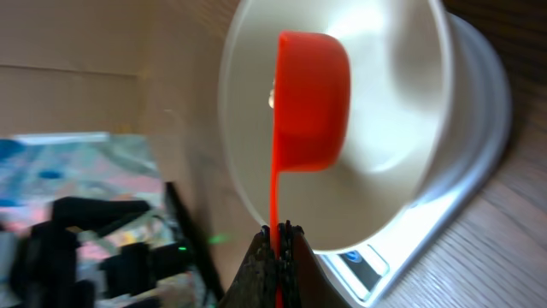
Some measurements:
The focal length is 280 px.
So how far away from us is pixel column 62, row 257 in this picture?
Approximately 0.248 meters

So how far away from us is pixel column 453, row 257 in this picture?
Approximately 0.189 meters

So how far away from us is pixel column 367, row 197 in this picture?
Approximately 0.182 meters

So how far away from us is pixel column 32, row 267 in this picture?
Approximately 0.237 meters

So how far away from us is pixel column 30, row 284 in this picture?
Approximately 0.231 meters

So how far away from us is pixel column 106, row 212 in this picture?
Approximately 0.275 meters

